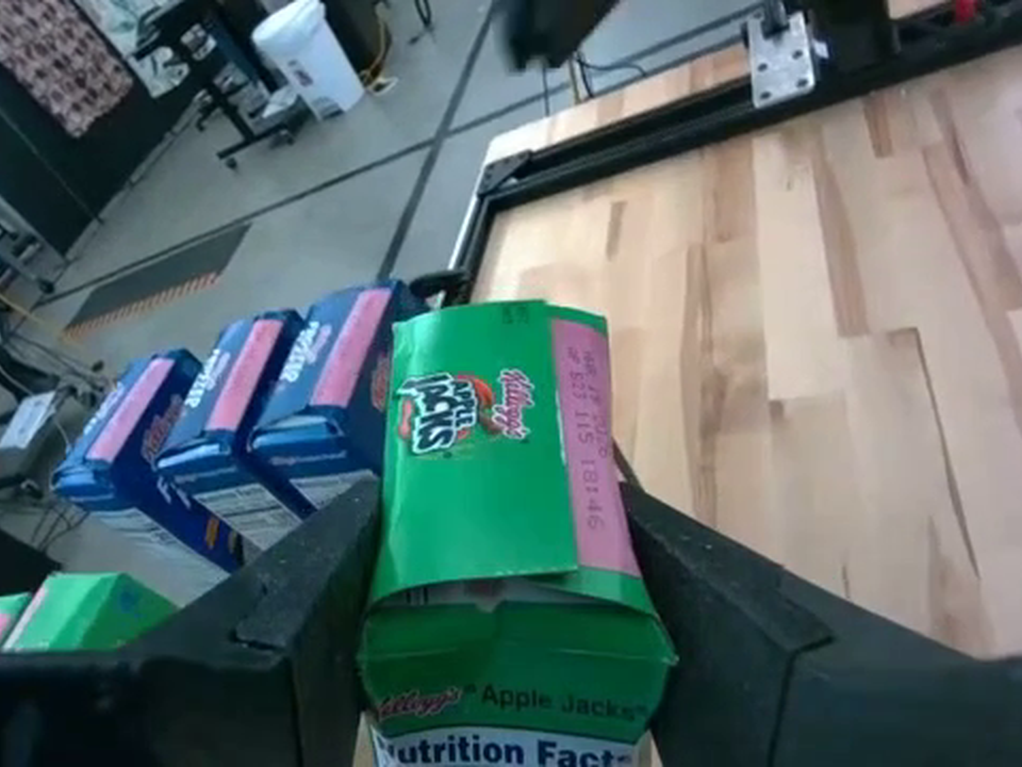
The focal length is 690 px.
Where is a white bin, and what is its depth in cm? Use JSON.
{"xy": [292, 35], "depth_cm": 390.6}
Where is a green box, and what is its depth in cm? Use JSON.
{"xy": [94, 608], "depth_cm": 21.5}
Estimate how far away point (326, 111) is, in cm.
425.8
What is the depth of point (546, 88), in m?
2.967
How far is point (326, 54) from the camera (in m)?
4.020
